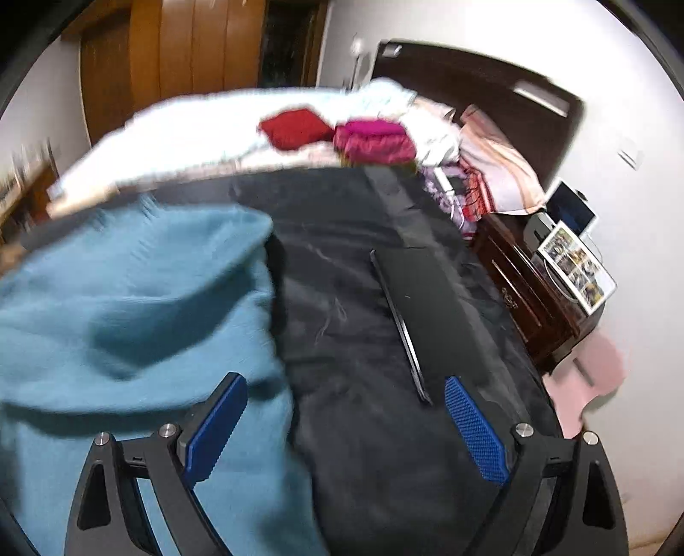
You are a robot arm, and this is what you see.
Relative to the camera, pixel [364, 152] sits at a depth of 73.0 cm.
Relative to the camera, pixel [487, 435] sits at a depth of 7.0 cm.
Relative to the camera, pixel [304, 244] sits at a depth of 27.5 cm.
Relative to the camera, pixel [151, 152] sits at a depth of 69.5 cm.
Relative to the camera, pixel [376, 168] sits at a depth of 41.3 cm.
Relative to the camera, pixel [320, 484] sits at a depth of 14.7 cm.
